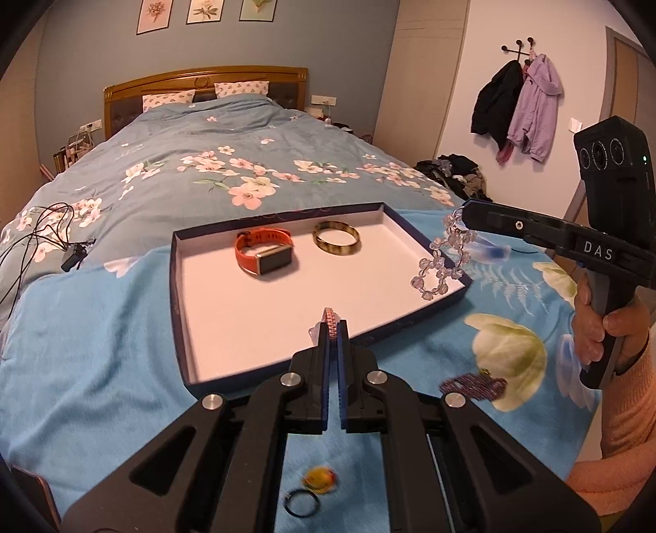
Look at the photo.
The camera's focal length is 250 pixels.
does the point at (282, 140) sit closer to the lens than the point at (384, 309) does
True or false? false
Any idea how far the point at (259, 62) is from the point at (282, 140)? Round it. 131cm
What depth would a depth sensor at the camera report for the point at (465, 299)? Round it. 28cm
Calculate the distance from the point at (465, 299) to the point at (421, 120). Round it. 214cm
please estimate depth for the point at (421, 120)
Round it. 186cm
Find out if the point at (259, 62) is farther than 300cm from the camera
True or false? false
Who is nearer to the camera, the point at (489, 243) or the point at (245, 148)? the point at (489, 243)
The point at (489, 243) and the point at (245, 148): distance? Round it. 85cm
